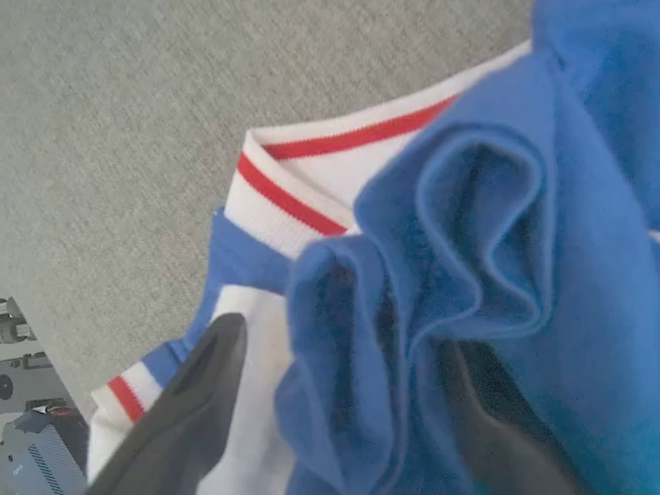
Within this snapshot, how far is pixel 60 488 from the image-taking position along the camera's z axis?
0.43 metres

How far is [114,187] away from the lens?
157mm

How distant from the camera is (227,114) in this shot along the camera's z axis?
0.14 metres

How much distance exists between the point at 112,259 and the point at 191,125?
0.170ft

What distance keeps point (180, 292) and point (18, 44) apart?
0.11m

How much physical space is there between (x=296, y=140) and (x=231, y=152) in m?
0.02

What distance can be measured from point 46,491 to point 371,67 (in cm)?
49.8

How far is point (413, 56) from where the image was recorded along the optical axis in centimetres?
11.9

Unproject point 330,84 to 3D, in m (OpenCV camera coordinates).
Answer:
(0.000, -0.041, 0.127)

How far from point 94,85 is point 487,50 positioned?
0.12 meters

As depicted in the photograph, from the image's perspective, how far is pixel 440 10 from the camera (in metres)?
0.12

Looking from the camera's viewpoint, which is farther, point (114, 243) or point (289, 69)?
point (114, 243)

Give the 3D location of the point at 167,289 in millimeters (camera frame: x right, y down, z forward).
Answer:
(-50, 13, 151)

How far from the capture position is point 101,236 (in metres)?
0.16

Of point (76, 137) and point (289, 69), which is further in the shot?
point (76, 137)

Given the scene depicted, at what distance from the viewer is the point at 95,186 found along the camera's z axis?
0.16 meters

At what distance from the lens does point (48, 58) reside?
0.544 ft

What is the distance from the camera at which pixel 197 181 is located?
14.4 centimetres

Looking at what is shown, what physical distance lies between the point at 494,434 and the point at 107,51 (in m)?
0.15

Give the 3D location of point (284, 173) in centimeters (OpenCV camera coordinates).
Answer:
(-1.1, -1.9, 12.9)
